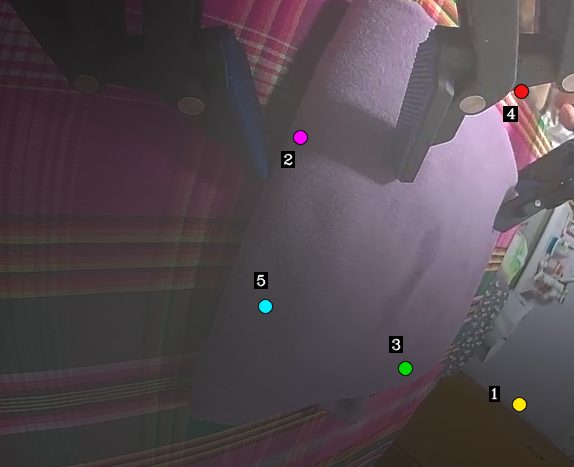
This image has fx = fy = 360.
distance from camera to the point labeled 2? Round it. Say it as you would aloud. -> Twelve centimetres
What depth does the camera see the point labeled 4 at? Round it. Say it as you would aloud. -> Twenty-four centimetres
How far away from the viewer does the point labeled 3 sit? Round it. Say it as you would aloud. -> Twenty centimetres
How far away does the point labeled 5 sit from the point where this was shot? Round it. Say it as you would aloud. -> Thirteen centimetres
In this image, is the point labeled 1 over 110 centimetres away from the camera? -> Yes
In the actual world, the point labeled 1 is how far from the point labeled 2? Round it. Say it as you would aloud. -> One hundred ninety-four centimetres
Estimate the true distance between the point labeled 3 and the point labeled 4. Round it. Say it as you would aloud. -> Twenty-five centimetres
